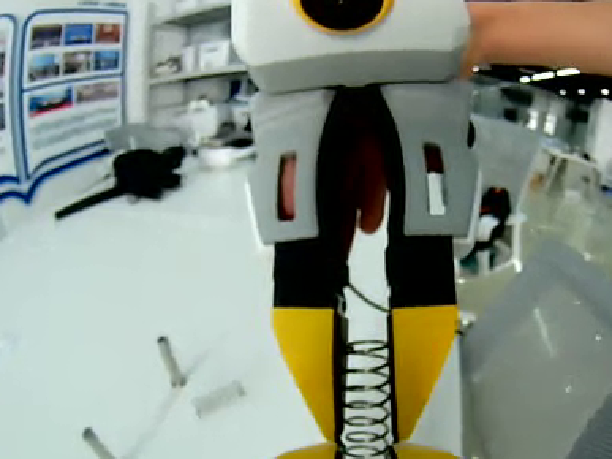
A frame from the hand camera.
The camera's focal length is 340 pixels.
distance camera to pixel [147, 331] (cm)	37
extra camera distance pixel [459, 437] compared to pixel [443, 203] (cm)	12
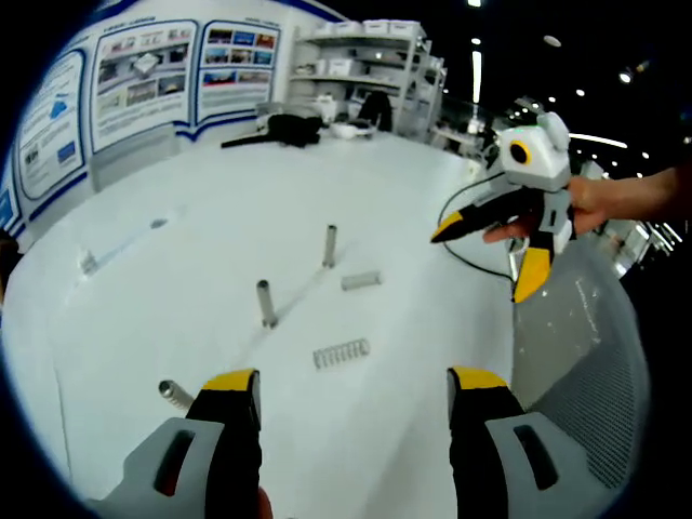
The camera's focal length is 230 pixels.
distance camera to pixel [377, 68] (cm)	291
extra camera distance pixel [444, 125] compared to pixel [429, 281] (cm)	401
